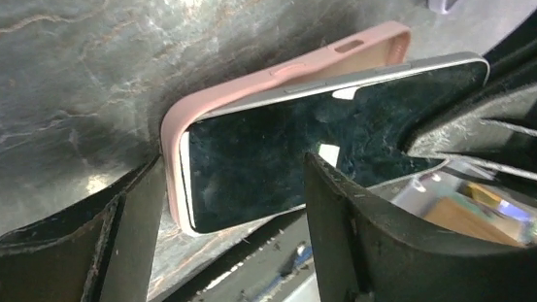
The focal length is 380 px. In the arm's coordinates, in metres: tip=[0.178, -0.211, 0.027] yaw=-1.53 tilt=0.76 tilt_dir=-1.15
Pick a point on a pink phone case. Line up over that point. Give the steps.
Pink phone case: pixel (330, 60)
Going straight down, the gripper lands at: (227, 158)
Gap right in the image ≈ 0.058 m
Gap up in the image ≈ 0.024 m
Image right, in the arm's axes = (cos(yaw), sin(yaw)) = (cos(-1.53), sin(-1.53)) = (0.041, -0.999)
Image up, in the arm's axes = (-sin(yaw), cos(yaw)) = (0.999, 0.041)
Move = gap right × image right + gap up × image up = 0.058 × (0.041, -0.999) + 0.024 × (0.999, 0.041) = (0.026, -0.057) m
Goal = tip + move = (0.178, -0.211) + (0.026, -0.057) = (0.204, -0.268) m
Distance to move = √(0.026² + (-0.057)²) = 0.063 m
Already lined up (within 0.02 m)? 0.063 ≥ 0.02, so no
